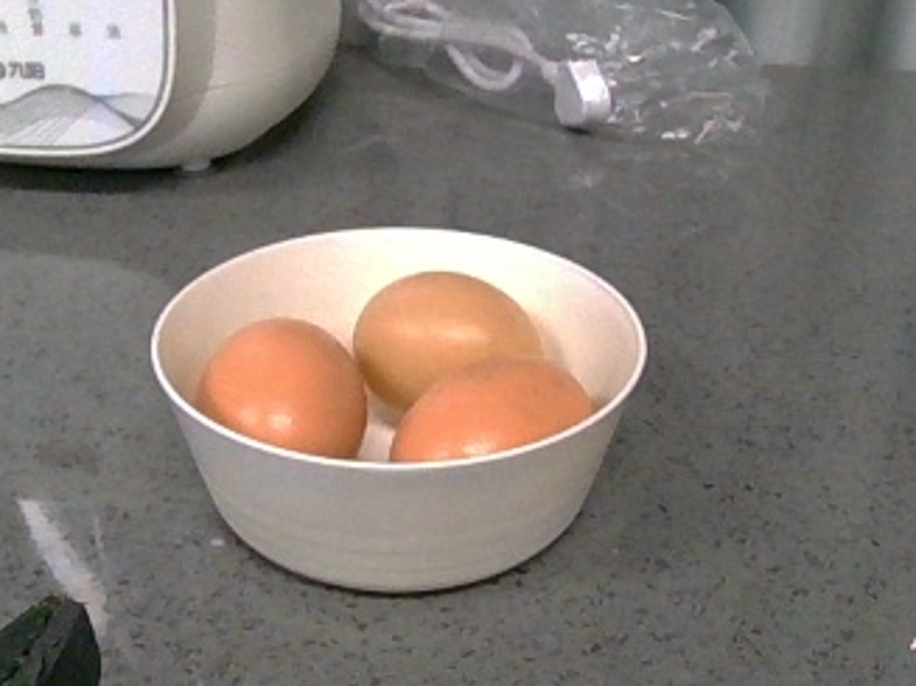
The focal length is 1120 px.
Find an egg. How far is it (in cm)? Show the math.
Location: (284, 385)
Edges: (210, 357), (364, 408)
Apparent size = sqrt((364 - 210)^2 + (408 - 357)^2) = 162 px
Real size ≈ 4.0 cm
Depth = focal length * real size / apparent size = 1120 * 4.0 / 162 = 27.7 cm
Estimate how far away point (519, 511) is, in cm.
24.4
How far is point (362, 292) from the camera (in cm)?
31.8
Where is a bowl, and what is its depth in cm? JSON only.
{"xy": [376, 525], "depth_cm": 23.6}
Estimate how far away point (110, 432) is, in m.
0.32
